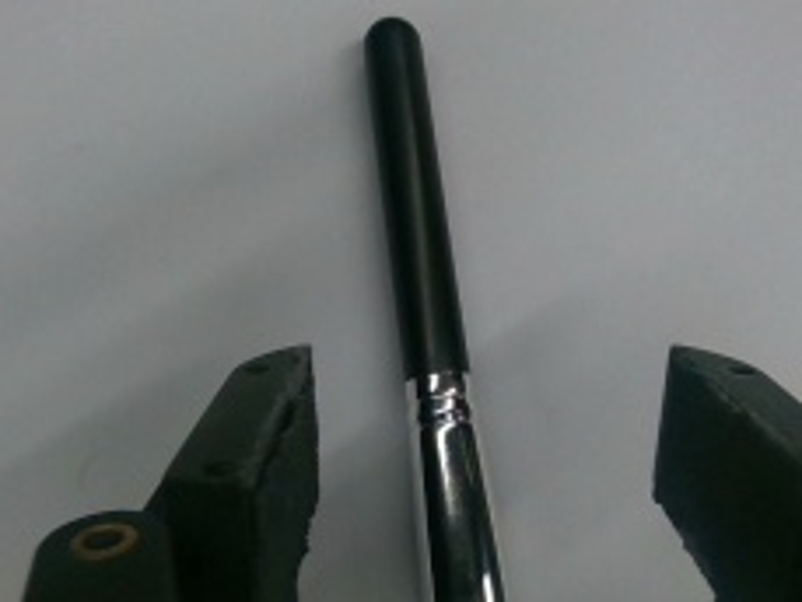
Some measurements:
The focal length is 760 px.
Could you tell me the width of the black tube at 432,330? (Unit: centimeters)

1.0 centimeters

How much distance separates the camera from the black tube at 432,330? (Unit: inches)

5.3 inches

